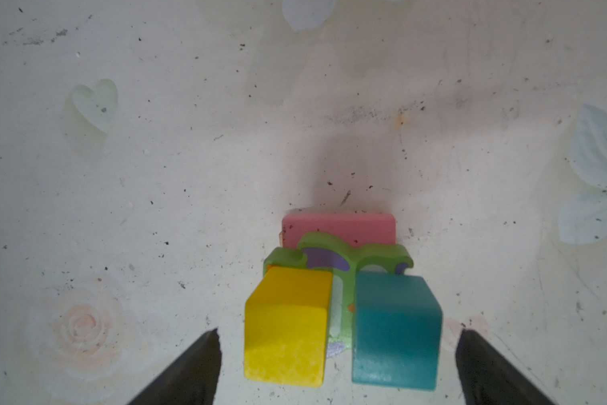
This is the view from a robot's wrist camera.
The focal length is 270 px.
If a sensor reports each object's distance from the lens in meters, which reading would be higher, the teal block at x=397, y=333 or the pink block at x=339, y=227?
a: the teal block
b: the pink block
b
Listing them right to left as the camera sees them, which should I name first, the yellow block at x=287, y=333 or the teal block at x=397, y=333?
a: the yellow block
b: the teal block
b
